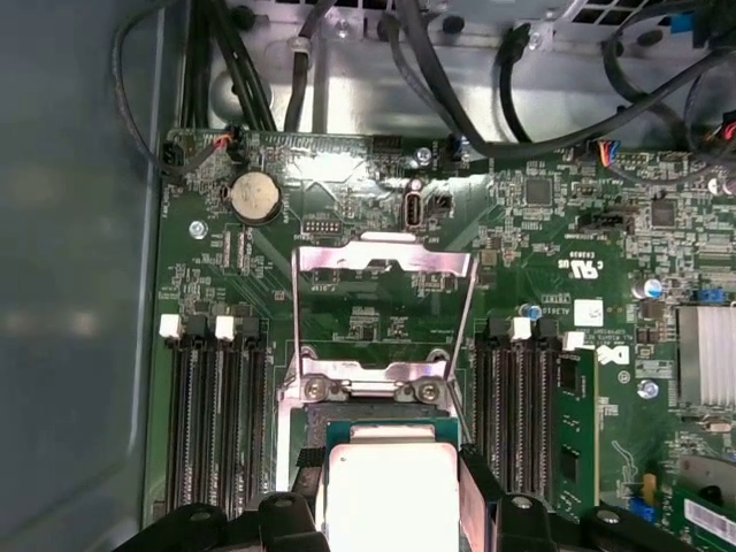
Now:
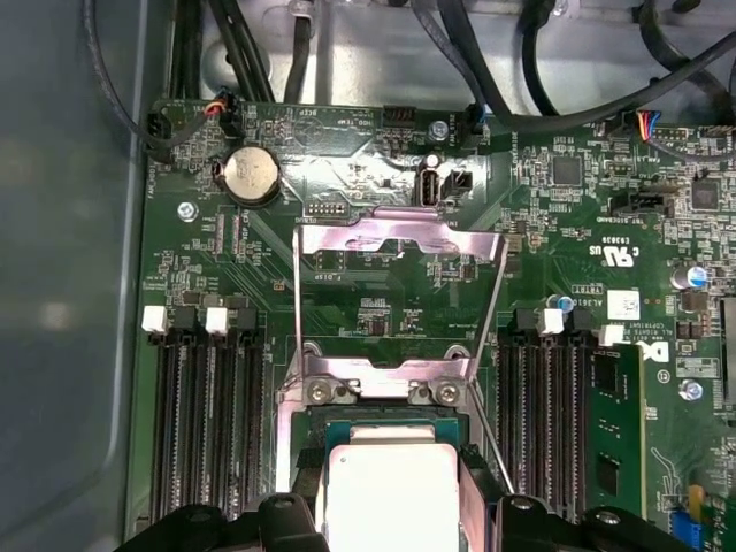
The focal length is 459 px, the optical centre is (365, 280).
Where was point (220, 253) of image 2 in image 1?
[227, 266]
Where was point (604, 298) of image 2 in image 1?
[571, 307]
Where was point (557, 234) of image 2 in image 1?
[528, 249]
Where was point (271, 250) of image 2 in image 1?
[273, 263]
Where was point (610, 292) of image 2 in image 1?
[576, 301]
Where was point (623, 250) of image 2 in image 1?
[589, 263]
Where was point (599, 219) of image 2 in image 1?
[567, 235]
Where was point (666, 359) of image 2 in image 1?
[626, 361]
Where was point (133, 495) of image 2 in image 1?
[151, 481]
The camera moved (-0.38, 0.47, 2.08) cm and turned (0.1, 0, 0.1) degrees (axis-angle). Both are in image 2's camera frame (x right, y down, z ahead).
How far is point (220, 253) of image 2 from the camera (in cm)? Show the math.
Match in image 1: (227, 266)
Lens distortion: small
With the camera's turn undone = (227, 266) rotated by (-0.1, 0, -0.1) degrees = (227, 267)
Shift in y = 267 − 253 = 14 px
Pixels from centre = 267 − 280 = -13 px
Depth = (focal length × move down − pixels from centre × move ahead) ÷ shift = (459 × 0.47 − (-13) × 2.08) ÷ 14 = (215.73 − (-27.04)) ÷ 14 = 242.77 ÷ 14 = 17.3 cm
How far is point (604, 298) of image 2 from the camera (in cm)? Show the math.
Match in image 1: (571, 307)
Lens distortion: small
With the camera's turn undone = (571, 307) rotated by (-0.1, 0, -0.1) degrees = (571, 307)
Shift in x = 571 − 604 = -33 px
Pixels from centre = 571 − 365 = 206 px
Depth = (focal length × move right − pixels from centre × move ahead) ÷ shift = (459 × (-0.38) − 206 × 2.08) ÷ (-33) = (-174.42 − 428.48) ÷ (-33) = -602.9 ÷ (-33) = 18.3 cm
